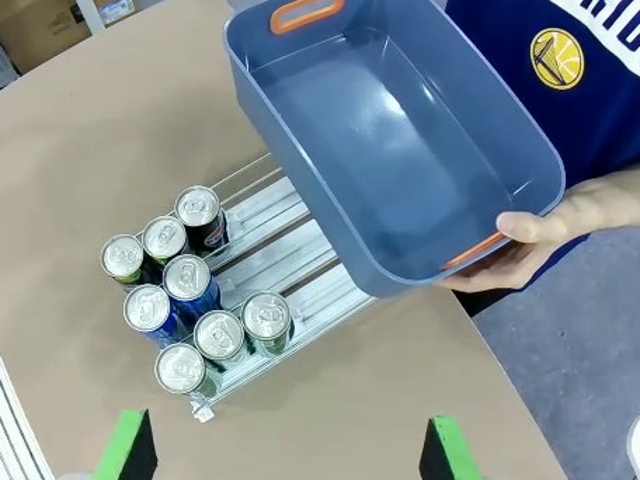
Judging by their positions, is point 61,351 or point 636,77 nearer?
point 636,77

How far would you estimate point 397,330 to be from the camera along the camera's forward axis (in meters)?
0.657

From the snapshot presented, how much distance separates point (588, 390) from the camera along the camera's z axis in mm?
1540

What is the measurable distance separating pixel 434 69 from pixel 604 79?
16.9 centimetres

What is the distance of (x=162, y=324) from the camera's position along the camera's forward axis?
0.506 metres

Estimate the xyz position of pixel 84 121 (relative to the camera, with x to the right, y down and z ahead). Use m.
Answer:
(-0.378, -0.201, 0.752)

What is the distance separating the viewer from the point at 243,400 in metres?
0.613

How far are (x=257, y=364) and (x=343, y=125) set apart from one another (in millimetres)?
317

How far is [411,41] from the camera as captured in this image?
48.0 centimetres

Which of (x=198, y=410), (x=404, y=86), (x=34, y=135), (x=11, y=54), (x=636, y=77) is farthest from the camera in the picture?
(x=11, y=54)

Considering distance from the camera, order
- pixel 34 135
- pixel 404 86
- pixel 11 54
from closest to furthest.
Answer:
pixel 404 86
pixel 34 135
pixel 11 54

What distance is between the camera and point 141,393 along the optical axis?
1.993ft

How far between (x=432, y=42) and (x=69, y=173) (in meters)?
0.566

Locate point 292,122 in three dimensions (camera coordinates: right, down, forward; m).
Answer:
(-0.025, -0.112, 0.476)

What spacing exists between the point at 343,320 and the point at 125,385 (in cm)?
30.0

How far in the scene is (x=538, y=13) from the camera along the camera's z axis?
1.440ft

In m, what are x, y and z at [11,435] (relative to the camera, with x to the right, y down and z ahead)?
(-0.510, 0.319, 0.686)

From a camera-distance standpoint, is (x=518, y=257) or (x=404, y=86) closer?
(x=518, y=257)

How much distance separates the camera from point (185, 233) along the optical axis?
559 millimetres

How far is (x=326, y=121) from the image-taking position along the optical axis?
48.0cm

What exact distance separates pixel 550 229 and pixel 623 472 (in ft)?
5.323

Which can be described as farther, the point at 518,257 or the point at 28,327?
the point at 28,327

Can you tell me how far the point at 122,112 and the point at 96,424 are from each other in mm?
482
